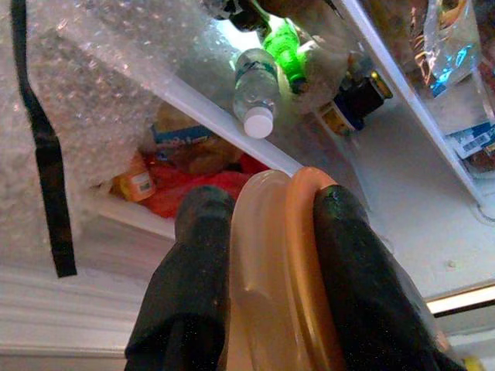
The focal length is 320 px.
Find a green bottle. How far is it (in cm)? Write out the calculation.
Location: (281, 42)
Opposite edges: (270, 24), (306, 78)
Span in pixels = sqrt((306 - 270)**2 + (78 - 24)**2) = 65 px
Real span ~ 10.6 cm
Depth = focal length * real span / span in pixels = 320 * 10.6 / 65 = 52.2 cm
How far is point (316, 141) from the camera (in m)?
0.552
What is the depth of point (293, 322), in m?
0.062
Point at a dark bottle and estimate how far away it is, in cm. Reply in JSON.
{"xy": [196, 267], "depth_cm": 6.1}
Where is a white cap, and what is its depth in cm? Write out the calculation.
Location: (258, 119)
Opposite edges: (258, 107), (258, 137)
Span in pixels = 137 - 107 = 30 px
Real span ~ 3.2 cm
Depth = focal length * real span / span in pixels = 320 * 3.2 / 30 = 34.1 cm
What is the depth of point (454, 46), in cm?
25.5
